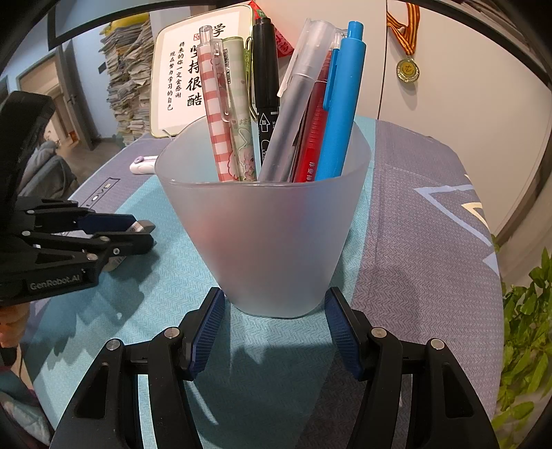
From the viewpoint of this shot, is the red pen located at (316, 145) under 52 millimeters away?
No

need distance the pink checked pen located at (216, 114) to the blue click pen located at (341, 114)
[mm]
50 millimeters

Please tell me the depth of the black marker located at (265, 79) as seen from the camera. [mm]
72 millimeters

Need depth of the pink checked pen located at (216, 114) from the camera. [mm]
76 millimeters

